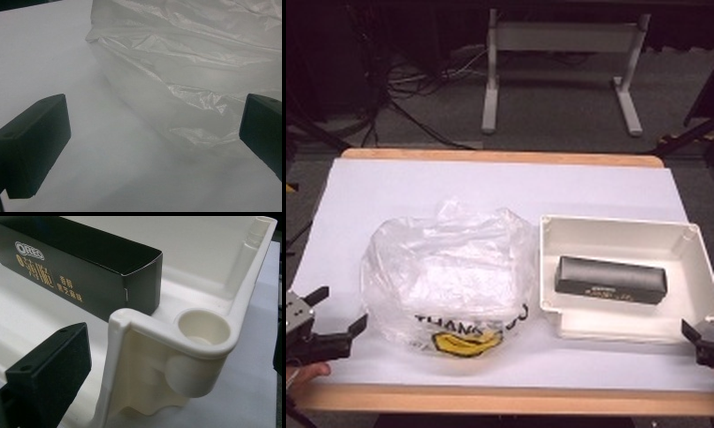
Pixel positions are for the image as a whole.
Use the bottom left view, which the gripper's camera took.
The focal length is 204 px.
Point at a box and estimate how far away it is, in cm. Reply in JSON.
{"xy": [68, 263], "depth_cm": 15.4}
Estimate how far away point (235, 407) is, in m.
0.130
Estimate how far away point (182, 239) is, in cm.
23.2
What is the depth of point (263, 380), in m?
0.146
